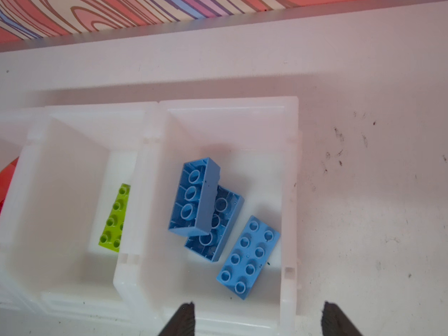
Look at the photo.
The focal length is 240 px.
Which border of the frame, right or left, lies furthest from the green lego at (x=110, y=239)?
right
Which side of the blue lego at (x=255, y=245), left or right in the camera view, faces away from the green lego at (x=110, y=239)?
right
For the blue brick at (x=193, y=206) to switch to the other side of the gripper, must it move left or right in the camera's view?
right
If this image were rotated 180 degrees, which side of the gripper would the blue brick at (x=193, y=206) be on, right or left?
right
